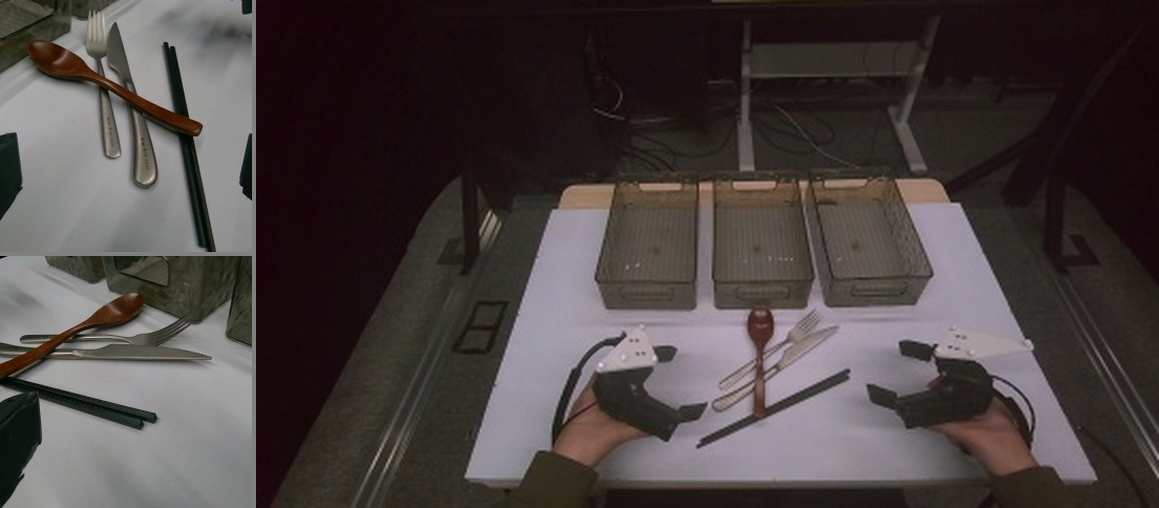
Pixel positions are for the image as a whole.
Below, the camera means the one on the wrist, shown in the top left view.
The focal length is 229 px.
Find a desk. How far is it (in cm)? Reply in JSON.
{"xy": [61, 209], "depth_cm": 14.4}
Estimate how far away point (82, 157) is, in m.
0.17
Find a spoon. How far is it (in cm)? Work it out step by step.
Position in the image: (108, 83)
Edge pixels: (28, 48), (202, 127)
Size in the image = √((202 - 28)² + (127 - 48)²) = 191 px
Physical size ≈ 17.9 cm
Depth = focal length × physical size / size in the image = 229 × 17.9 / 191 = 21.5 cm
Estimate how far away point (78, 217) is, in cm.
14.2
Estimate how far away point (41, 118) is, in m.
0.19
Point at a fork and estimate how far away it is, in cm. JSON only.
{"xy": [106, 105], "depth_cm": 20.5}
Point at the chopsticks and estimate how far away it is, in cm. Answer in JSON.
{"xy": [189, 152], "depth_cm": 18.2}
